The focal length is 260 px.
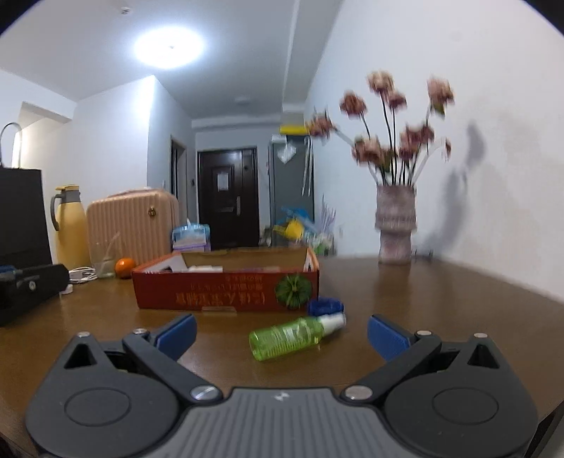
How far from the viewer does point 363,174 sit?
154.3 centimetres

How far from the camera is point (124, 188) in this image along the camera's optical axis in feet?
8.653

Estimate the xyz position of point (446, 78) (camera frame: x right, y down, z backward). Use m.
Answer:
(0.538, -0.581, -0.595)

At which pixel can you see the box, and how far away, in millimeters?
(226,291), 412 millimeters

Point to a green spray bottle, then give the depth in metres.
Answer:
(293, 336), 0.290 metres

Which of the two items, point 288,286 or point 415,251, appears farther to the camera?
point 415,251

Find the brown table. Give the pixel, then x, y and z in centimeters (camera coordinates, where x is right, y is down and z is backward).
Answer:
(441, 299), at (29.4, 8.6, -42.4)

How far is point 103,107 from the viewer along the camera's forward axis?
2.440m

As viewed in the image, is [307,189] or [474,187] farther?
[307,189]

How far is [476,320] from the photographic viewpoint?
320 millimetres

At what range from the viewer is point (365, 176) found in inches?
59.49

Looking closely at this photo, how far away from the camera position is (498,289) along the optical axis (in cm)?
43.2

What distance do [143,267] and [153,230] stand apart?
29.0 centimetres

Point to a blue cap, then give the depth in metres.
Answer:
(324,305), 0.400 metres

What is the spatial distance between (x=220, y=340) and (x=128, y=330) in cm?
15.3

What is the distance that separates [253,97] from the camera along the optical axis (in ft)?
11.777

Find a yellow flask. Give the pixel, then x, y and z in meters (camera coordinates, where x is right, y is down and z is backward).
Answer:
[71,229], at (-0.722, -0.083, -0.668)

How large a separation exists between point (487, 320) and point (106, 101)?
4026mm

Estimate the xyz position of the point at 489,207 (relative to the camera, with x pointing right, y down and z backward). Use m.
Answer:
(0.562, -0.128, -0.547)

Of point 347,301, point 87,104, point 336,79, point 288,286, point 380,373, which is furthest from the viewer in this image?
point 87,104

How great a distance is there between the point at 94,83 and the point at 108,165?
120.7cm

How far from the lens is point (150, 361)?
67mm
